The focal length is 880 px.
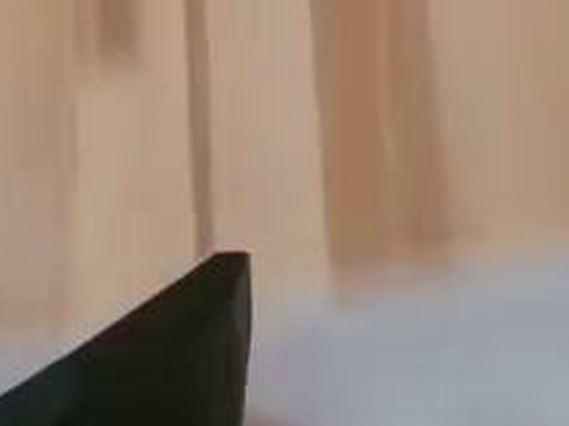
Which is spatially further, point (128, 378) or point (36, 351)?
point (36, 351)

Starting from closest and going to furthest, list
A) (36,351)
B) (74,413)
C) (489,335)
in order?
(74,413)
(489,335)
(36,351)

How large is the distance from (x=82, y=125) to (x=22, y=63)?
1.41 inches

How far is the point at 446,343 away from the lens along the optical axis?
236 millimetres

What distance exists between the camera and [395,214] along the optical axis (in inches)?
9.73

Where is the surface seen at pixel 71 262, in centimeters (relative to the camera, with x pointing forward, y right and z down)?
(29.5, -7.0, 1.6)

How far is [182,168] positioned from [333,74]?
0.190ft

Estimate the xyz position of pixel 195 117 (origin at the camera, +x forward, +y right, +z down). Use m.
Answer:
(0.278, -0.028, -0.031)

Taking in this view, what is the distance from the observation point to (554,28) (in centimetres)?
23.0

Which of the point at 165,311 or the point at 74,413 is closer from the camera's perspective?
the point at 74,413

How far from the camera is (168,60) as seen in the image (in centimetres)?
28.4

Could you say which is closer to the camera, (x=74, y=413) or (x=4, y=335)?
(x=74, y=413)

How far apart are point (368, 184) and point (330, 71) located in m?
0.04

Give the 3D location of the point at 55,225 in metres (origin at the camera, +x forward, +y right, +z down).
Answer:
(0.299, -0.076, 0.004)

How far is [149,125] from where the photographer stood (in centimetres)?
28.5

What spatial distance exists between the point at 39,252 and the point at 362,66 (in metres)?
0.13

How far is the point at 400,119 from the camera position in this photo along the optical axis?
9.76 inches

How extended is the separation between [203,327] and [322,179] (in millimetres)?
174

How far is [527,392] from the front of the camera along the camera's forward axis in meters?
0.23

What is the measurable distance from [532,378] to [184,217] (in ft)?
0.38

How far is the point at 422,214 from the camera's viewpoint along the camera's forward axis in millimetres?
243

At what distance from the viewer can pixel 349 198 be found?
0.831 feet

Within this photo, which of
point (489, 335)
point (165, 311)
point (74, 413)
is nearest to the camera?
point (74, 413)
